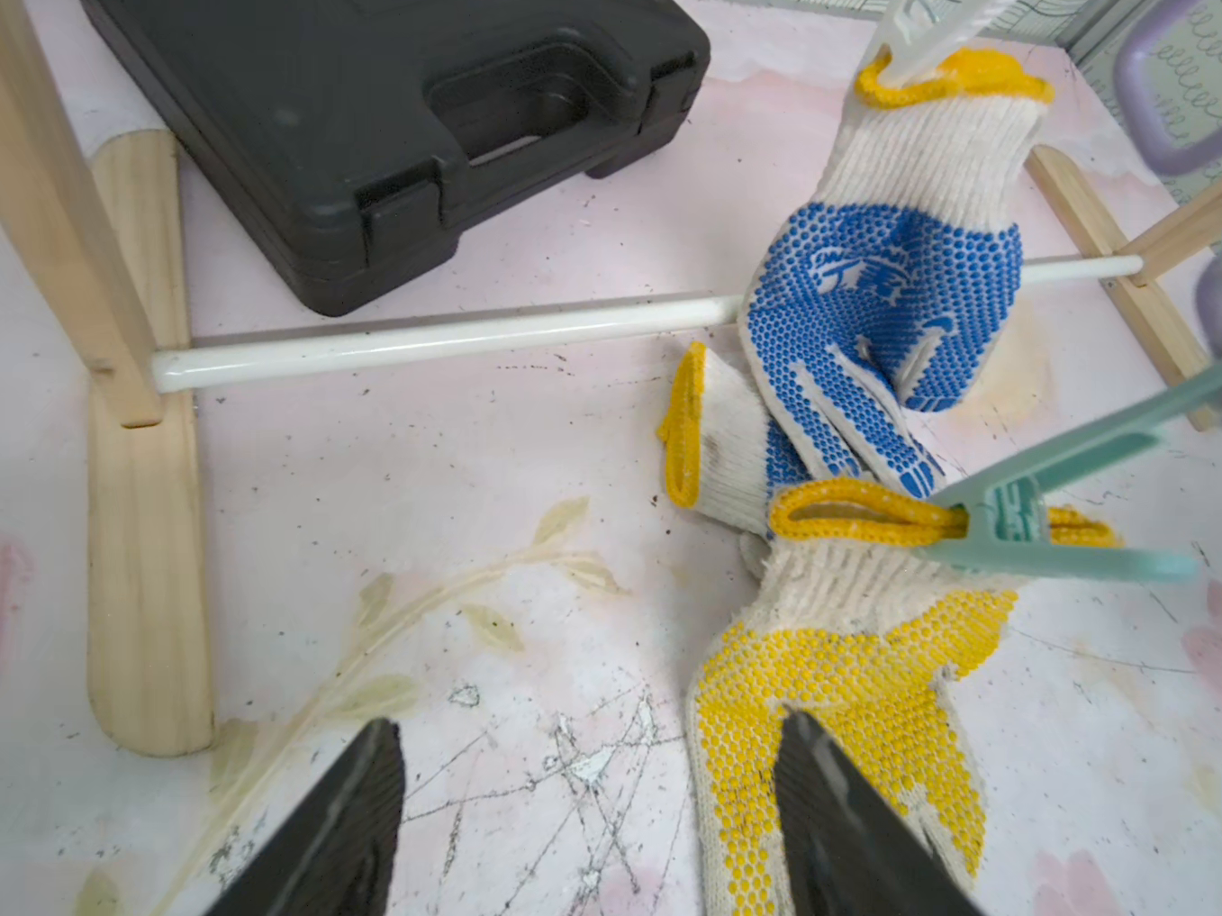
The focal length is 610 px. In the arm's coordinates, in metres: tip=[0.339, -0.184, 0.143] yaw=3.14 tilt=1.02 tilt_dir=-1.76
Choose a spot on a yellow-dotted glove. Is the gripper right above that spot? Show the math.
Yellow-dotted glove: at (843, 686)
Going straight down, the gripper lands at: (480, 767)
Offset right in the image ≈ 0.121 m
Offset up in the image ≈ 0.022 m
Image right, in the arm's axes = (cos(yaw), sin(yaw)) = (cos(3.14), sin(3.14)) = (-1.000, 0.002)
Image up, in the arm's axes = (-sin(yaw), cos(yaw)) = (-0.002, -1.000)
Move = offset right * image right + offset up * image up = 0.121 * (-1.000, 0.002) + 0.022 * (-0.002, -1.000) = (-0.121, -0.022) m
New position = tip + move = (0.339, -0.184) + (-0.121, -0.022) = (0.218, -0.206) m
Length of the move = sqrt((-0.121)^2 + (-0.022)^2) = 0.123 m
Lined up (within 0.02 m)? 0.123 >= 0.02, so no
